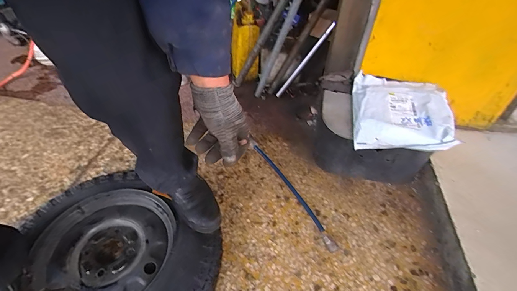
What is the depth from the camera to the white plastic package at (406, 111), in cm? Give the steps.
Opposite edges: (352, 112), (453, 113)
True span across the line of sight ≈ 29.0 cm
Apparent span = √((453 - 352)² + (113 - 112)²) = 101 px
Focal length ≈ 270 px
Distance = focal length × true span / apparent span = 270 × 29.0 / 101 = 77.5 cm
